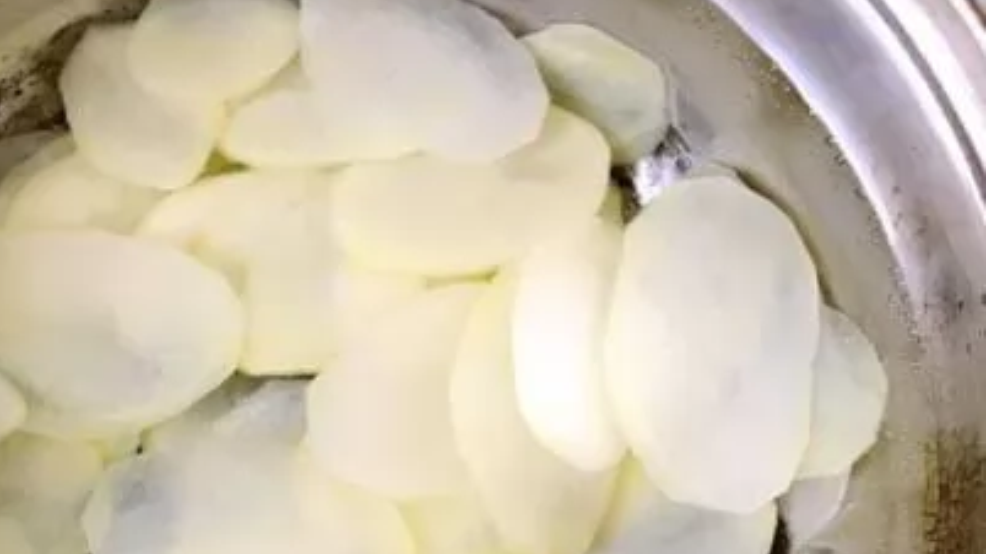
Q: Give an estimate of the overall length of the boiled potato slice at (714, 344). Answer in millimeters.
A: I'd put the boiled potato slice at (714, 344) at 62 millimeters.
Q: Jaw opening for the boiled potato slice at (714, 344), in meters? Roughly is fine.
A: 0.04 meters, roughly.
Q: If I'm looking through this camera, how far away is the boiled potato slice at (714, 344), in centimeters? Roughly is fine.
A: Roughly 55 centimeters from the viewpoint.
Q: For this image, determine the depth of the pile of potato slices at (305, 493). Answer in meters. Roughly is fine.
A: 0.57 meters.
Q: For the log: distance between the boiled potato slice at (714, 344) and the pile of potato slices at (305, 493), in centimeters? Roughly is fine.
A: Around 8 centimeters, point to point.
